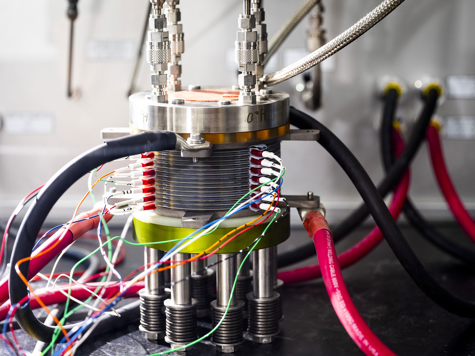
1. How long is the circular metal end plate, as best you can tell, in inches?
About 5.2 inches.
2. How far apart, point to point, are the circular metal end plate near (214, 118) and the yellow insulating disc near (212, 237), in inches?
About 3.9 inches.
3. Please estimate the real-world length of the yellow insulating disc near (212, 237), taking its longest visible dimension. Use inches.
About 5.2 inches.
